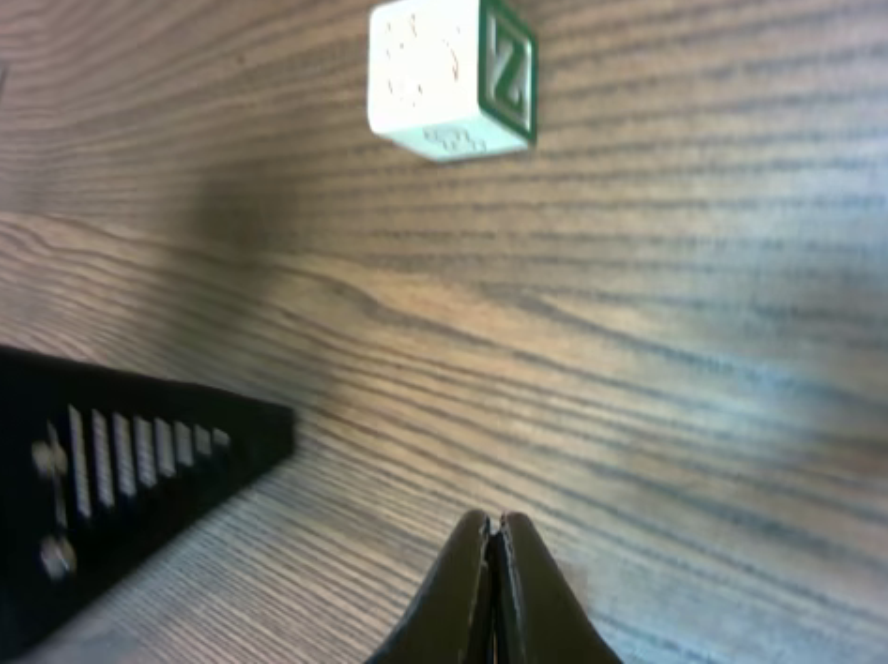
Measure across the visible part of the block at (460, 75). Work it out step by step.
Physical size ≈ 4.2 cm
Endpoints: (368, 75), (535, 75)
Size in the image = 535 - 368 = 167 px
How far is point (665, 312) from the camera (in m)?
0.142
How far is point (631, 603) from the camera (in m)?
0.143
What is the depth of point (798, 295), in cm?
12.9
